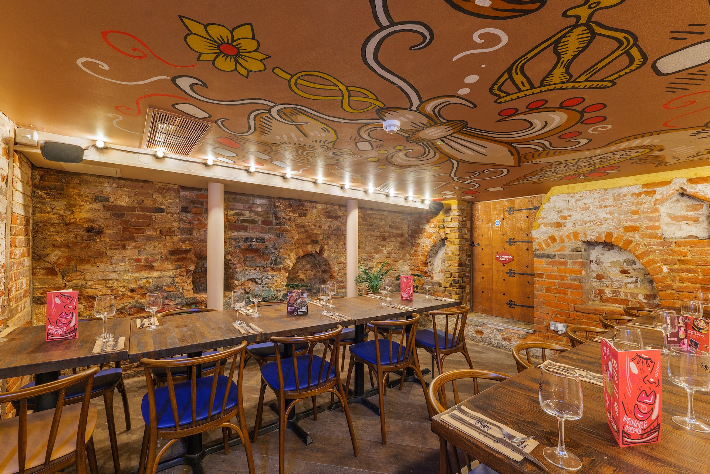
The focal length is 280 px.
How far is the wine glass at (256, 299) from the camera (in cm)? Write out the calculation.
Edge pixels: (256, 284), (256, 317)
Actual size: about 22.3 cm
Size in the image = 317 - 284 = 33 px
Depth = focal length * actual size / size in the image = 280 * 22.3 / 33 = 189.2 cm
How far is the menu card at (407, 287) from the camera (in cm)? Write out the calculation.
Edge pixels: (406, 275), (406, 300)
Actual size: about 23.3 cm
Size in the image = 300 - 275 = 25 px
Depth = focal length * actual size / size in the image = 280 * 23.3 / 25 = 261.0 cm
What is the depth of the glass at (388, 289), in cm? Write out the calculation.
Edge pixels: (387, 277), (387, 304)
Actual size: about 24.9 cm
Size in the image = 304 - 277 = 27 px
Depth = focal length * actual size / size in the image = 280 * 24.9 / 27 = 258.2 cm
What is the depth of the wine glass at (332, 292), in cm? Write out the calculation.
Edge pixels: (332, 281), (332, 307)
Actual size: about 21.5 cm
Size in the image = 307 - 281 = 26 px
Depth = focal length * actual size / size in the image = 280 * 21.5 / 26 = 231.5 cm
